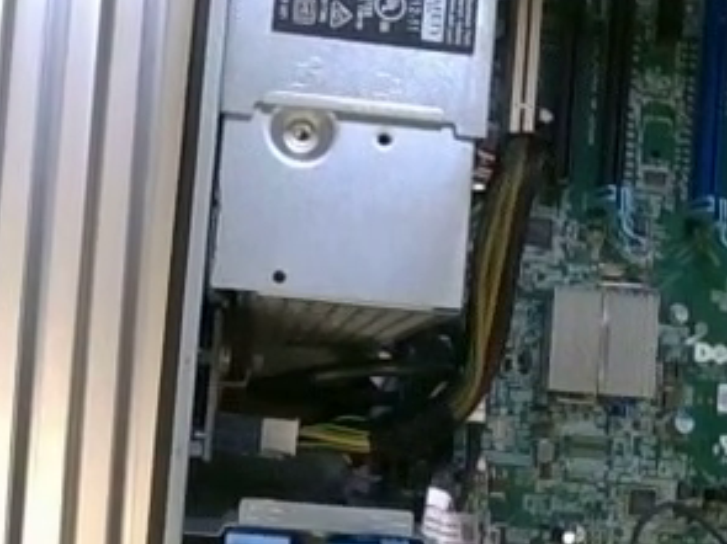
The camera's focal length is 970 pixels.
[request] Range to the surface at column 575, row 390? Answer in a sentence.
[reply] The surface at column 575, row 390 lies at roughly 0.377 m from the camera.
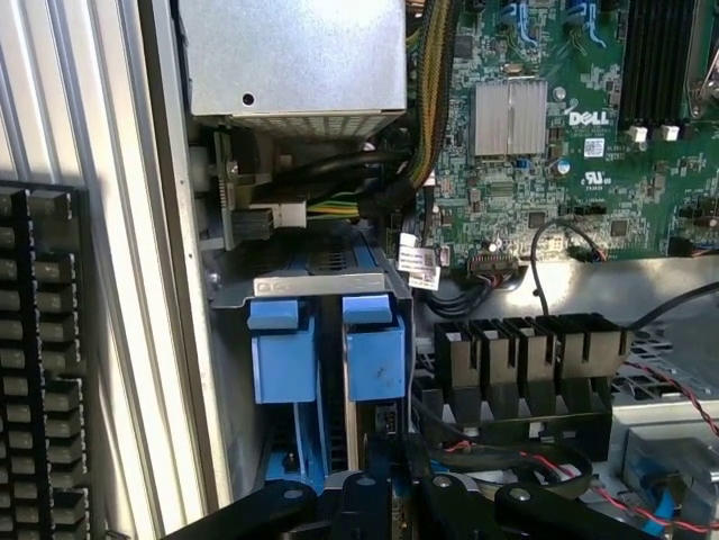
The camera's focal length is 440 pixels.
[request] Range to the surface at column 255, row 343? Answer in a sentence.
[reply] The surface at column 255, row 343 lies at roughly 0.150 m from the camera.
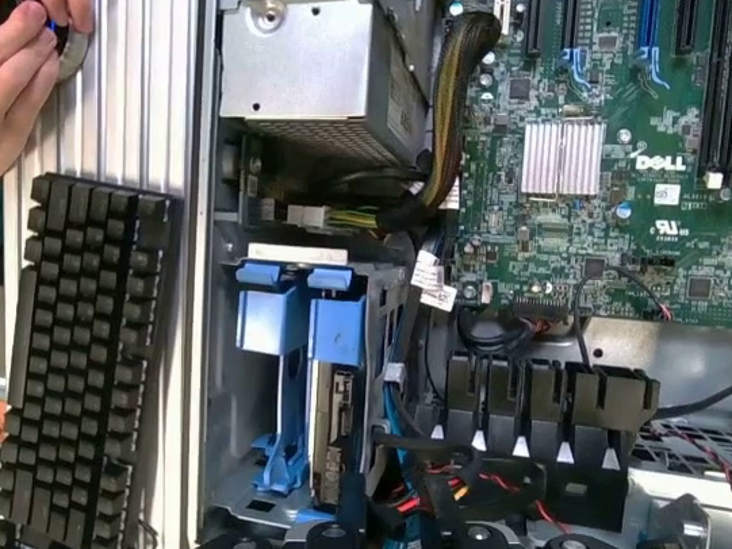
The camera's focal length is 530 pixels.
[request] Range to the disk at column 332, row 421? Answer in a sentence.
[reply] The disk at column 332, row 421 lies at roughly 0.227 m from the camera.
